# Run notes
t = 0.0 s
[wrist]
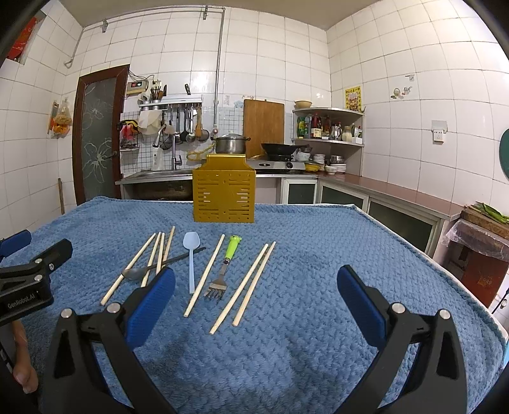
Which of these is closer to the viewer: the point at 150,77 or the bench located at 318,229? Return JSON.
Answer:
{"value": "bench located at 318,229"}
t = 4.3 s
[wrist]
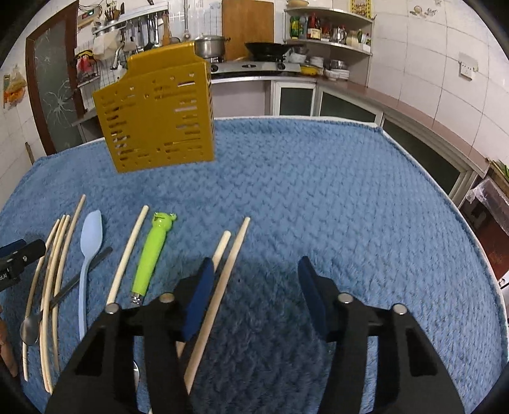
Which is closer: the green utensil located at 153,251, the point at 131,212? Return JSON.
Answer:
{"value": "green utensil located at 153,251"}
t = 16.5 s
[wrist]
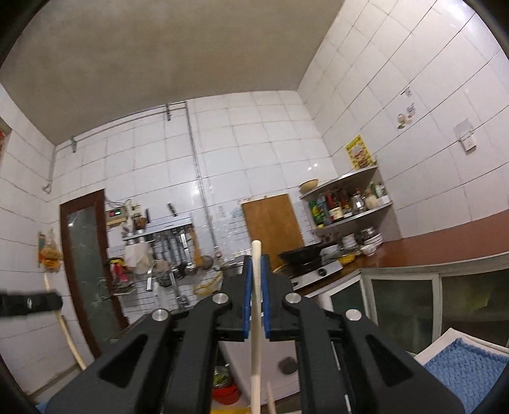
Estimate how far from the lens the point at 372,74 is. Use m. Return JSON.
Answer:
{"value_m": 1.08}
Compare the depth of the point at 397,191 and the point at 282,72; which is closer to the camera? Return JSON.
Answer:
{"value": "point at 397,191"}
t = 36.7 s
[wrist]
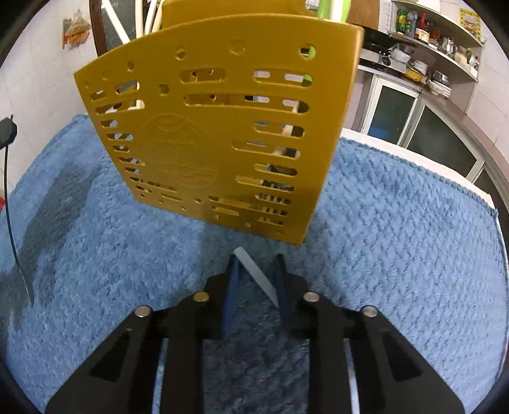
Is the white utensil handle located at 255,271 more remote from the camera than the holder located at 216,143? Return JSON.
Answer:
{"value": true}
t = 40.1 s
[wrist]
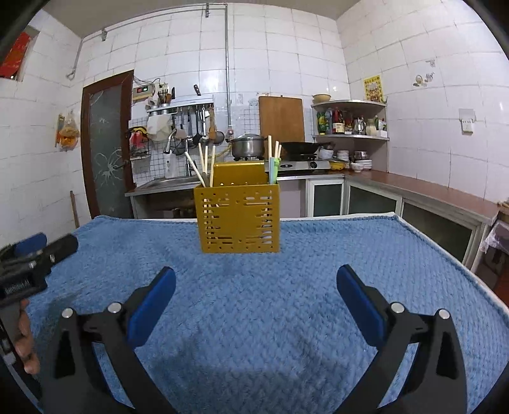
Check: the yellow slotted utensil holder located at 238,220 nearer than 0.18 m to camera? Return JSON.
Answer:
{"value": false}
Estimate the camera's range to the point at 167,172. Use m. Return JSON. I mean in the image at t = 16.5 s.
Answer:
{"value_m": 1.56}
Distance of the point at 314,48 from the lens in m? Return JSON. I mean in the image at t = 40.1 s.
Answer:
{"value_m": 1.54}
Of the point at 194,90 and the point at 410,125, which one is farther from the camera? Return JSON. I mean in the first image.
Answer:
{"value": "point at 194,90"}
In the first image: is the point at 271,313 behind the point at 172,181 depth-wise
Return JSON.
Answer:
{"value": false}
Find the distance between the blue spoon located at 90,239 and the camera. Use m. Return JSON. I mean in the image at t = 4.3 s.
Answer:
{"value_m": 0.15}
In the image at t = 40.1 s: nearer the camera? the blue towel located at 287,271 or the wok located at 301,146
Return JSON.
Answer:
{"value": "blue towel"}
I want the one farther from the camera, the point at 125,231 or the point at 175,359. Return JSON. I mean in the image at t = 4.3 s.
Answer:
{"value": "point at 125,231"}
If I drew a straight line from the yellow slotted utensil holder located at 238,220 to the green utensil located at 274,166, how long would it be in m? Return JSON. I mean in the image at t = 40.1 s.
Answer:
{"value_m": 0.12}
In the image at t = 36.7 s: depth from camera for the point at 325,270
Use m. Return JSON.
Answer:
{"value_m": 0.12}
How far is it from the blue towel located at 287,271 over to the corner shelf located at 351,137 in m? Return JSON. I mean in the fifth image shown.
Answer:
{"value_m": 1.60}
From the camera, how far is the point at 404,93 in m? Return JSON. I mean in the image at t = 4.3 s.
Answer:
{"value_m": 0.91}
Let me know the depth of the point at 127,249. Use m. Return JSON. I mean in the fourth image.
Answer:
{"value_m": 0.13}
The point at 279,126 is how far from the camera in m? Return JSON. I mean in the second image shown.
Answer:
{"value_m": 0.32}
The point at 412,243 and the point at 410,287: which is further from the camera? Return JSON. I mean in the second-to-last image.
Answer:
{"value": "point at 412,243"}
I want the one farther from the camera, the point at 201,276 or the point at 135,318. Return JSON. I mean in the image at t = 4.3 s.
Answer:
{"value": "point at 201,276"}
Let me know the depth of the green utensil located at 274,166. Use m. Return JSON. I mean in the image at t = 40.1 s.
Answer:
{"value_m": 0.37}
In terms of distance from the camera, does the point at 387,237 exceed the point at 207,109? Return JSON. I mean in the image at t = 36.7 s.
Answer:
{"value": true}
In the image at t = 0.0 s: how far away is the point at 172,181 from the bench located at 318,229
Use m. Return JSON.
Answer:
{"value_m": 1.13}
